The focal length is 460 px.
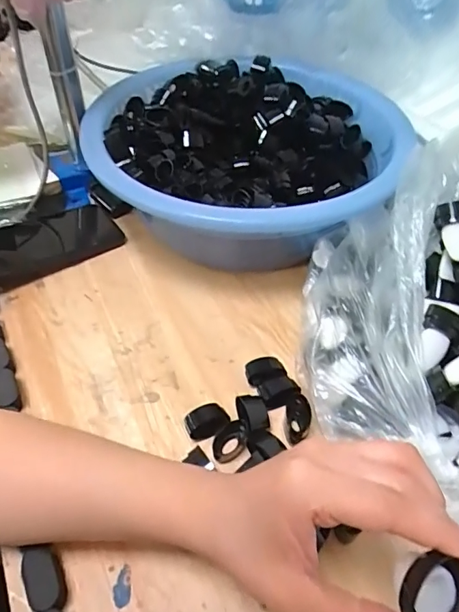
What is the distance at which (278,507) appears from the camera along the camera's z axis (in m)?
0.203

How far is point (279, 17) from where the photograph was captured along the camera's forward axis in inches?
27.24

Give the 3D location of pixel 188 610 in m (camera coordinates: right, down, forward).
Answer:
(-0.026, 0.192, 0.288)

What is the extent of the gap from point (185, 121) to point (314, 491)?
486 mm

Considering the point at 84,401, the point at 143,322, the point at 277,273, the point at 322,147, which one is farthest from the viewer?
the point at 322,147

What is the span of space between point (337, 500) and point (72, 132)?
546 millimetres

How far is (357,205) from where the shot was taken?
415mm

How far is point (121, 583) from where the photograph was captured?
296 millimetres

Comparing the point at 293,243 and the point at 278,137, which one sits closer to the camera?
the point at 293,243

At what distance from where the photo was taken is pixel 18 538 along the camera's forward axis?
0.901 ft

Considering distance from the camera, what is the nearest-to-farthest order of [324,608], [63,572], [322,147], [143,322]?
[324,608]
[63,572]
[143,322]
[322,147]

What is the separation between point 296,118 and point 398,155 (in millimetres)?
160

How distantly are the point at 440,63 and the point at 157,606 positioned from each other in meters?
0.697

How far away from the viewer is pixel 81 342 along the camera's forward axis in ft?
1.382

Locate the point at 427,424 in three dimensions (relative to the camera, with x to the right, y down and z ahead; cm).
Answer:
(13.5, 8.1, 31.3)

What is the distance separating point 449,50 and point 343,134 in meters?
0.212

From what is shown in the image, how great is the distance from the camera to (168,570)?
0.995ft

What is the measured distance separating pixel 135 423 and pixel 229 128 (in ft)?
1.277

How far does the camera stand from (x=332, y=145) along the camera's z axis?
21.66 inches

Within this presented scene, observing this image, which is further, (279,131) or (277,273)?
(279,131)

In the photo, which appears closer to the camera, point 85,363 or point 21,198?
point 85,363

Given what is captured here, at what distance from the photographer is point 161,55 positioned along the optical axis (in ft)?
2.161

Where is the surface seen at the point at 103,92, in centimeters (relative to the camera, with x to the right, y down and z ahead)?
(-15.7, -26.7, 57.2)
